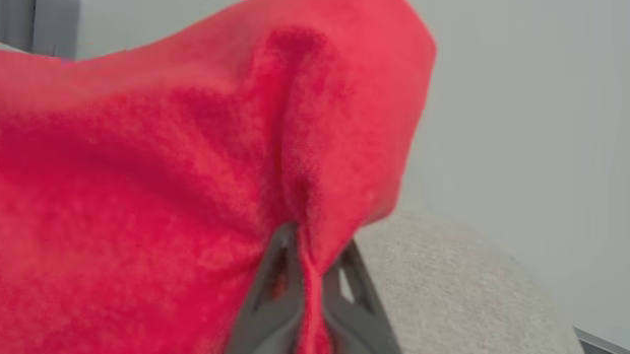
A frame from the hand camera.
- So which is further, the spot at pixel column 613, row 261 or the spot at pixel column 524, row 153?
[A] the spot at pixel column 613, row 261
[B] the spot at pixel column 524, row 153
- A
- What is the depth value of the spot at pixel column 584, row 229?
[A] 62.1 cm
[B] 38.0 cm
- A
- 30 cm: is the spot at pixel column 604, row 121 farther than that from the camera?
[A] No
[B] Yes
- B
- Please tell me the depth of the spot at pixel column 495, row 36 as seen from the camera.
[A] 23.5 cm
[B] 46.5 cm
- B
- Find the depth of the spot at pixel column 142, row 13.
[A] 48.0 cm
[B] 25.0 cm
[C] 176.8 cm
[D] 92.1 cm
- A
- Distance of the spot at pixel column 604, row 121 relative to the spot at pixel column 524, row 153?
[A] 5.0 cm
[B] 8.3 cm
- B
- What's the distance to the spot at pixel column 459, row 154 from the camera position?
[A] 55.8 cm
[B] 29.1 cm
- A
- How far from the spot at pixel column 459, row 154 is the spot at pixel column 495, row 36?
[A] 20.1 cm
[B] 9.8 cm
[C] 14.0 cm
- C
